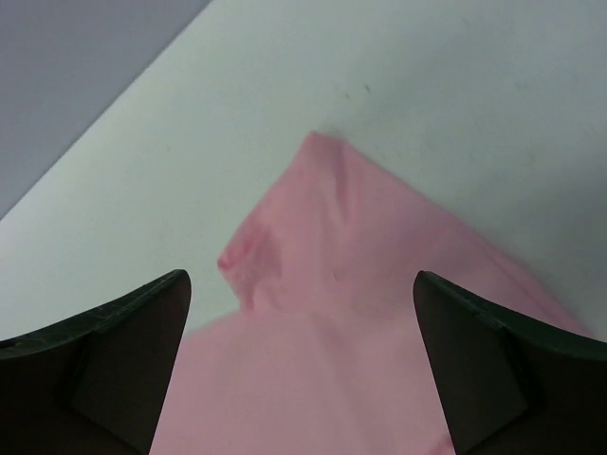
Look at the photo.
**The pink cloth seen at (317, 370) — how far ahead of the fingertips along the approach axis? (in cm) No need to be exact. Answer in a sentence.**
Along where the gripper points, the separation between its tips and the pink cloth seen at (317, 370) is 2 centimeters.

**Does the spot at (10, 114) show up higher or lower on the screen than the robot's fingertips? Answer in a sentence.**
In the shot, the spot at (10, 114) appears higher than the robot's fingertips.

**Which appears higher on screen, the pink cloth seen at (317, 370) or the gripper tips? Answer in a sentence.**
In the picture, the gripper tips appear higher than the pink cloth seen at (317, 370).

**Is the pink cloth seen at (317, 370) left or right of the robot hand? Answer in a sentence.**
From the hand's current position, the pink cloth seen at (317, 370) is to the right.

